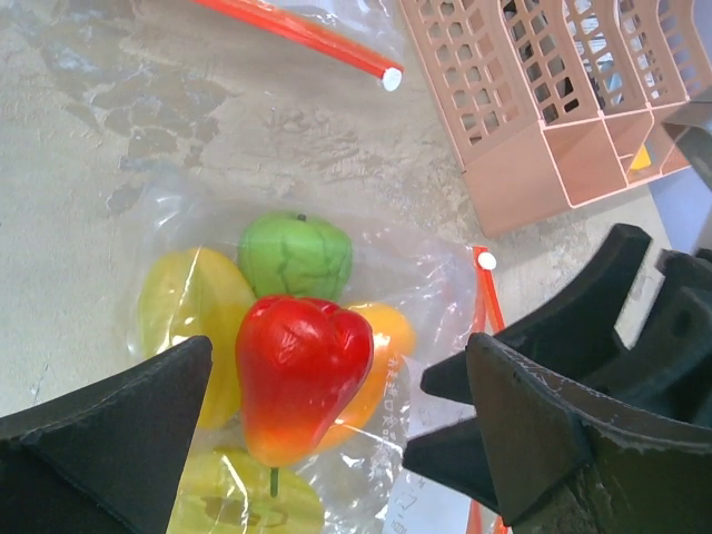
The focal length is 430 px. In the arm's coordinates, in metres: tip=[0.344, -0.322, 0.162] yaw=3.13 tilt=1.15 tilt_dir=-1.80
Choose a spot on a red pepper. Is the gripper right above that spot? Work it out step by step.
Red pepper: pixel (303, 349)
Spot straight below the gripper: (303, 351)
Gap right in the image ≈ 0.000 m
Gap up in the image ≈ 0.001 m
Image right, in the arm's axes = (cos(yaw), sin(yaw)) = (cos(3.13), sin(3.13)) = (-1.000, 0.012)
Image up, in the arm's axes = (-sin(yaw), cos(yaw)) = (-0.012, -1.000)
Move = gap right · image right + gap up · image up = 0.000 · (-1.000, 0.012) + 0.001 · (-0.012, -1.000) = (0.000, -0.001) m
Goal = tip + move = (0.344, -0.322) + (0.000, -0.001) = (0.344, -0.323) m
Distance to move = √(0.000² + (-0.001)²) = 0.001 m
Lined up (within 0.02 m)? 0.001 < 0.02, so yes
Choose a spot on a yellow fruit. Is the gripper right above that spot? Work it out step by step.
Yellow fruit: pixel (394, 334)
Spot straight below the gripper: (303, 351)
Gap right in the image ≈ 0.076 m
Gap up in the image ≈ 0.018 m
Image right, in the arm's axes = (cos(yaw), sin(yaw)) = (cos(3.13), sin(3.13)) = (-1.000, 0.012)
Image up, in the arm's axes = (-sin(yaw), cos(yaw)) = (-0.012, -1.000)
Move = gap right · image right + gap up · image up = 0.076 · (-1.000, 0.012) + 0.018 · (-0.012, -1.000) = (-0.076, -0.017) m
Goal = tip + move = (0.344, -0.322) + (-0.076, -0.017) = (0.268, -0.339) m
Distance to move = √((-0.076)² + (-0.017)²) = 0.078 m
Lined up (within 0.02 m)? 0.078 ≥ 0.02, so no
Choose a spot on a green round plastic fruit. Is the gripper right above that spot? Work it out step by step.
Green round plastic fruit: pixel (297, 255)
Spot straight below the gripper: (303, 351)
Gap right in the image ≈ 0.008 m
Gap up in the image ≈ 0.054 m
Image right, in the arm's axes = (cos(yaw), sin(yaw)) = (cos(3.13), sin(3.13)) = (-1.000, 0.012)
Image up, in the arm's axes = (-sin(yaw), cos(yaw)) = (-0.012, -1.000)
Move = gap right · image right + gap up · image up = 0.008 · (-1.000, 0.012) + 0.054 · (-0.012, -1.000) = (-0.009, -0.054) m
Goal = tip + move = (0.344, -0.322) + (-0.009, -0.054) = (0.335, -0.376) m
Distance to move = √((-0.009)² + (-0.054)²) = 0.055 m
Lined up (within 0.02 m)? 0.055 ≥ 0.02, so no
